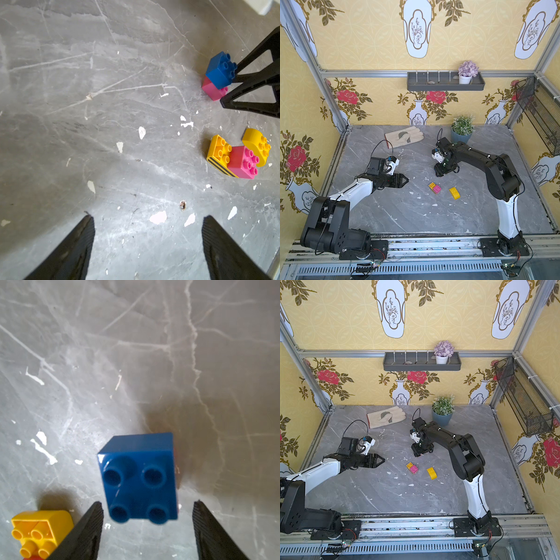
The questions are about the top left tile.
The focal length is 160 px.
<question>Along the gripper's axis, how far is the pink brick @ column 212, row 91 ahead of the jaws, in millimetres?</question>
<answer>It's 172 millimetres.</answer>
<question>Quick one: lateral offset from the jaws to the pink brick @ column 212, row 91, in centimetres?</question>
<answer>Maybe 9.9 centimetres to the right.</answer>
